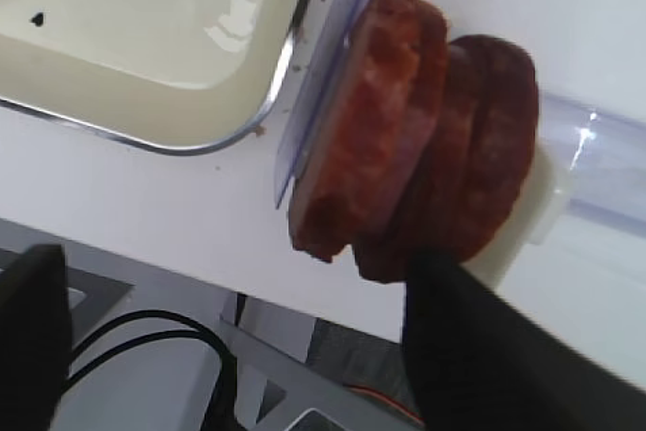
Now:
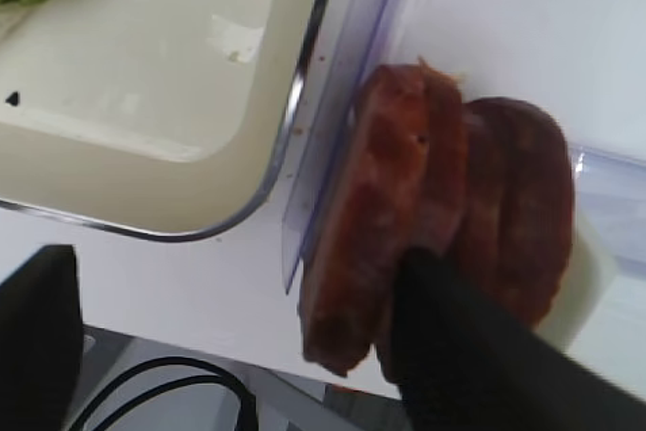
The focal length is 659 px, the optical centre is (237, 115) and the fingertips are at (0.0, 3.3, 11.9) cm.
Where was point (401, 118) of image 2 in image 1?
[396, 30]
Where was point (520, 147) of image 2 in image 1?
[495, 70]
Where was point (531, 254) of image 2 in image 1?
[497, 160]
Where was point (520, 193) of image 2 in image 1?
[492, 108]
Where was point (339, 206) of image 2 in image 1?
[340, 103]
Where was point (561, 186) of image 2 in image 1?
[528, 104]
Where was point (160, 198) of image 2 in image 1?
[166, 118]
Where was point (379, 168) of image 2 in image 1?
[377, 70]
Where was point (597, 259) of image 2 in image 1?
[553, 169]
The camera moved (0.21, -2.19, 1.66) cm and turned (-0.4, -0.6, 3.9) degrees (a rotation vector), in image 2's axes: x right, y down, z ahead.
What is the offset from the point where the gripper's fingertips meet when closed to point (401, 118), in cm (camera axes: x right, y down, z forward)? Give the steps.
In image 1: (396, 30)
Lens distortion: small
With the camera's turn undone = (396, 30) rotated by (0.4, 0.6, -3.9) degrees = (397, 14)
Parallax in y = 14 - 118 = -104 px
Pixels from centre = 14 - 115 = -101 px
Depth = (focal length * move down - pixels from centre * move ahead) / parallax = (659 * (-2.19) - (-101) * 1.66) / (-104) = (-1443.21 - (-167.66)) / (-104) = -1275.55 / (-104) = 12.3 cm
Right of the camera = (x - centre x) * depth / focal length = (401 - 237) * 12.3 / 659 = 3.1 cm
Down from the camera = (y - centre y) * depth / focal length = (118 - 115) * 12.3 / 659 = 0.1 cm
From the fingertips = (right, down, depth) - fingertips = (3.1, 0.1, 12.3) - (0.0, 3.3, 11.9) = (3.1, -3.2, 0.4) cm
Would closing now pinch that exact spot? no
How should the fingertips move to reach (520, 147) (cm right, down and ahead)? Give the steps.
In image 1: (495, 70)
Lens distortion: small
With the camera's turn undone = (495, 70) rotated by (0.4, 0.6, -3.9) degrees = (499, 47)
Parallax in y = 47 - 147 = -100 px
Pixels from centre = 47 - 115 = -68 px
Depth = (focal length * move down - pixels from centre * move ahead) / parallax = (659 * (-2.19) - (-68) * 1.66) / (-100) = (-1443.21 - (-112.88)) / (-100) = -1330.33 / (-100) = 13.3 cm
Right of the camera = (x - centre x) * depth / focal length = (520 - 237) * 13.3 / 659 = 5.7 cm
Down from the camera = (y - centre y) * depth / focal length = (147 - 115) * 13.3 / 659 = 0.6 cm
From the fingertips = (right, down, depth) - fingertips = (5.7, 0.6, 13.3) - (0.0, 3.3, 11.9) = (5.7, -2.7, 1.4) cm
Would closing now pinch that exact spot? no
